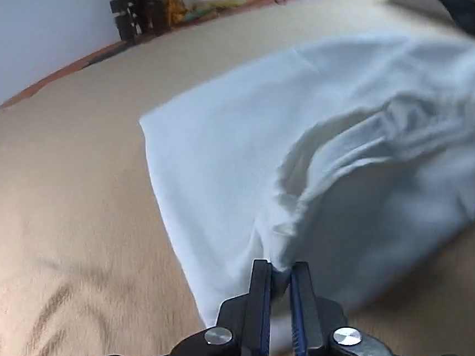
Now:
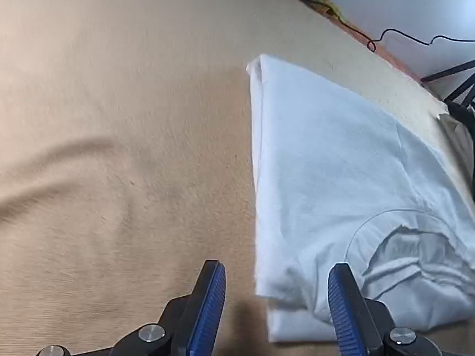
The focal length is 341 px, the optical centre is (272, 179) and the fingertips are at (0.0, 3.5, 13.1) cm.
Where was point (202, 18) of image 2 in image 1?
[97, 127]
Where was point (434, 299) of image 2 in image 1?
[450, 184]
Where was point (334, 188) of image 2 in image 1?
[253, 168]
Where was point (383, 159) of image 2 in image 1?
[301, 96]
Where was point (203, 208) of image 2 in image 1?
[156, 281]
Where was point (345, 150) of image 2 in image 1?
[250, 125]
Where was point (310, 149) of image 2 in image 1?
[208, 159]
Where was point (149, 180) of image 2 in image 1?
[107, 290]
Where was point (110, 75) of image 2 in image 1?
[52, 235]
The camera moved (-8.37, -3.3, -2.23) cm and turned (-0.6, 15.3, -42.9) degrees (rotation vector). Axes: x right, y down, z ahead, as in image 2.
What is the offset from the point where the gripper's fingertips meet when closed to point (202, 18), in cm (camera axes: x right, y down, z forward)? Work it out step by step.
In image 1: (97, 127)
Lens distortion: large, but it mostly cancels out here
Corrected for the turn = (97, 127) rotated by (0.6, -15.3, 42.9) degrees = (75, -45)
Shift in x = 75 - 202 = -127 px
Pixels from centre = 75 - 272 = -197 px
Depth = (focal length × move right - pixels from centre × move ahead) / shift = (341 × (-8.37) - (-197) × (-2.23)) / (-127) = (-2854.17 - 439.31) / (-127) = -3293.48 / (-127) = 25.9 cm
Right of the camera ≈ -5.9 cm
Down from the camera ≈ -13.5 cm
From the fingertips = (right, down, depth) - fingertips = (-5.9, -13.5, 25.9) - (0.0, 3.5, 13.1) = (-5.9, -17.0, 12.8) cm
Between the fingers? no
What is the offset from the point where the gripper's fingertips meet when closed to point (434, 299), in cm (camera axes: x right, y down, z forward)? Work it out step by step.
In image 1: (450, 184)
Lens distortion: too large to triangulate
Depth by eye ≈ 20.3 cm
Right of the camera ≈ 11.0 cm
Down from the camera ≈ 8.2 cm
From the fingertips = (right, down, depth) - fingertips = (11.0, 8.2, 20.3) - (0.0, 3.5, 13.1) = (11.0, 4.7, 7.2) cm
Between the fingers? no
